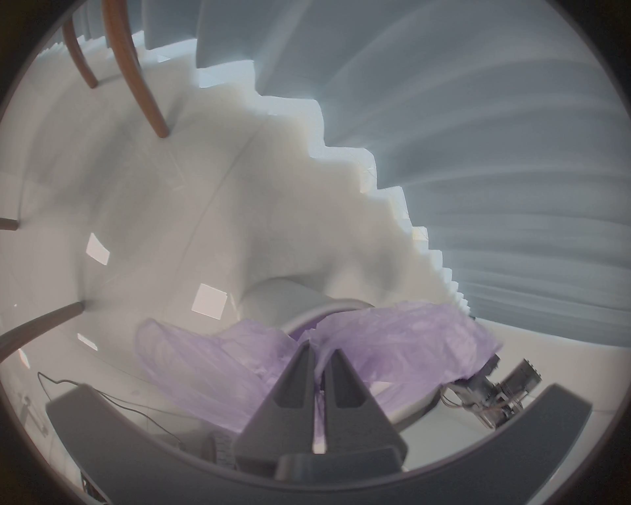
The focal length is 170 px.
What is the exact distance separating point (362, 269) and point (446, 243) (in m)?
0.357

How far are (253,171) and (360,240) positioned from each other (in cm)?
35.4

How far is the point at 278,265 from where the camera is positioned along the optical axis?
38.7 cm

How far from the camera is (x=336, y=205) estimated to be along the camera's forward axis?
456mm

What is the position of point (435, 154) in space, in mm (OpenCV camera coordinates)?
(255, -208, 281)

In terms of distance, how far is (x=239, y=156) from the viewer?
31.9 cm

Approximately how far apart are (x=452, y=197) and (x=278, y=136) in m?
0.488

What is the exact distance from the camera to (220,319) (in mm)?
328

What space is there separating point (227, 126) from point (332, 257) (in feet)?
1.364

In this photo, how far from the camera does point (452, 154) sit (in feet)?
0.830

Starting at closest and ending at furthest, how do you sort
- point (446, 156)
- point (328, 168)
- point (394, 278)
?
1. point (446, 156)
2. point (328, 168)
3. point (394, 278)

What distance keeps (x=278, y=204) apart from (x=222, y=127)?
0.722ft

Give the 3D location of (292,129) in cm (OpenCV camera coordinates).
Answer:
(-5.8, -31.2, 37.1)

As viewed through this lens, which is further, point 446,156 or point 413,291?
point 413,291

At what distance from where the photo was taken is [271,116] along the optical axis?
0.341 metres

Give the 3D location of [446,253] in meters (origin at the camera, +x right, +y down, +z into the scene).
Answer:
(0.602, 0.005, 0.664)

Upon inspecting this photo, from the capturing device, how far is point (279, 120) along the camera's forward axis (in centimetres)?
35.2

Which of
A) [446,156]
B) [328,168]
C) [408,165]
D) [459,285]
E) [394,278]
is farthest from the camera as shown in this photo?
[459,285]

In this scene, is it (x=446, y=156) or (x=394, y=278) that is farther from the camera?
(x=394, y=278)

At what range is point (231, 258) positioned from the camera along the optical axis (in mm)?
334

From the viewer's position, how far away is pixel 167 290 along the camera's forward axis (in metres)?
0.271

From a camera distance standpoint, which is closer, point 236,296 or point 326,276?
point 236,296

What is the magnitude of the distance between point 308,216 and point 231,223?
0.182 meters
